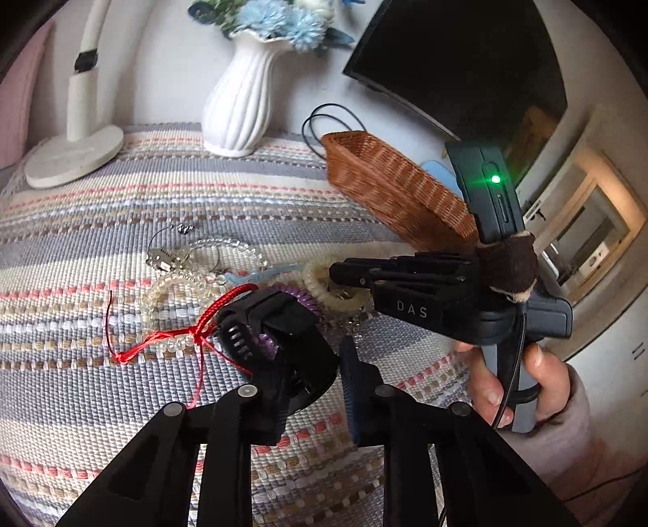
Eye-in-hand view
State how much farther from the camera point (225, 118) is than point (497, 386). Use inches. 4.4
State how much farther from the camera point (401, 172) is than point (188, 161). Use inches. 6.0
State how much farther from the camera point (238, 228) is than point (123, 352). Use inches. 4.2
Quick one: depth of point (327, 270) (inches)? 8.7
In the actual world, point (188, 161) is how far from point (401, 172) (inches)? 13.7
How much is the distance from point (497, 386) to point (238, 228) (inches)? 10.0
